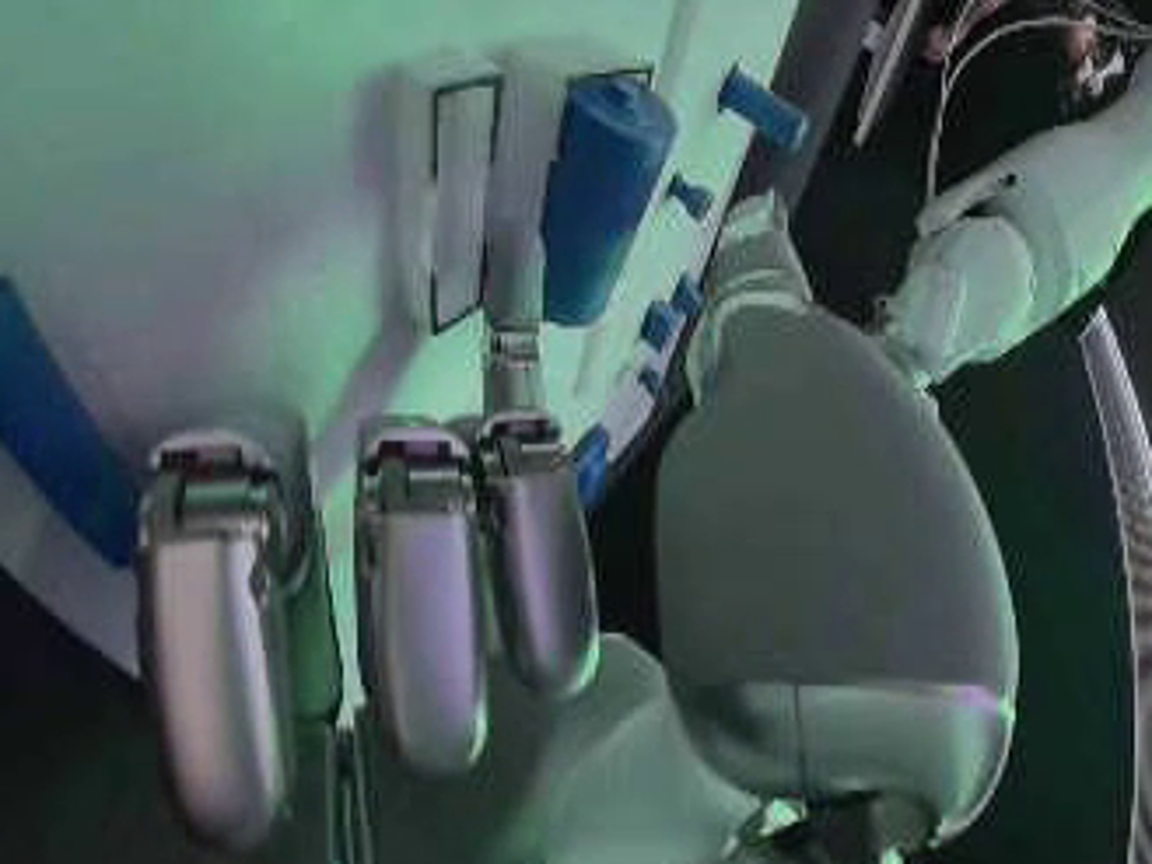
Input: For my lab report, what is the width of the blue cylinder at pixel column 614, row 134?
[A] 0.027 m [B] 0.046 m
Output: A
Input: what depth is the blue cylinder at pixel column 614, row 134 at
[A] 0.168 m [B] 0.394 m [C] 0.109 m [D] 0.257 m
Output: C
